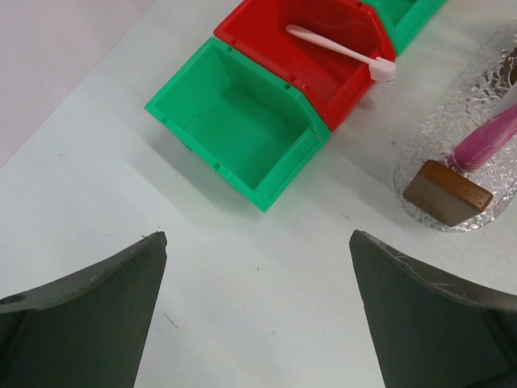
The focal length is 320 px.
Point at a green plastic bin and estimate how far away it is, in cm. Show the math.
Location: (250, 124)
Edges: (183, 66), (300, 169)
Size in the image = √((300 − 183)² + (169 − 66)²) = 156 px
Physical size ≈ 18.7 cm
Depth = focal length × physical size ÷ size in the image = 320 × 18.7 ÷ 156 = 38.4 cm
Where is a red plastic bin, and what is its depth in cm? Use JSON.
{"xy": [333, 80], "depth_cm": 41.1}
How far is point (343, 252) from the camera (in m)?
0.356
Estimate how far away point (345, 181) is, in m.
0.376
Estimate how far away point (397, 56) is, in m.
0.400
